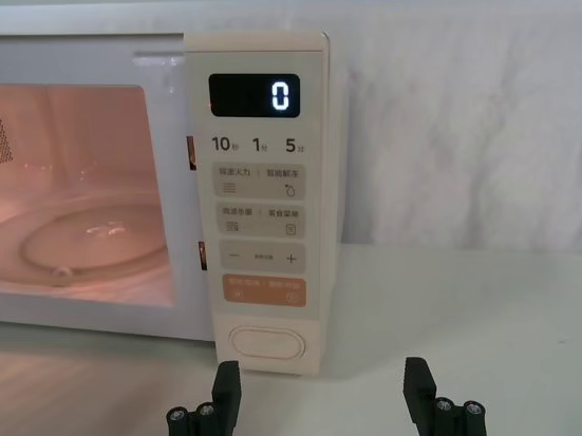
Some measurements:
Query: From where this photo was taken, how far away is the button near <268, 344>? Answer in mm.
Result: Around 307mm.
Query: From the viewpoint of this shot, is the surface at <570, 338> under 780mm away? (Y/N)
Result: Y
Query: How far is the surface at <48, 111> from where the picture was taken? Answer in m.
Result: Approximately 0.531m.
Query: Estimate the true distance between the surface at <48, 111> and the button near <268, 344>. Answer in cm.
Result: My estimate is 43.0cm.
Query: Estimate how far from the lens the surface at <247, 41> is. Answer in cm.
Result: Approximately 23.1cm.
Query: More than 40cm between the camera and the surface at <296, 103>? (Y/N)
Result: N
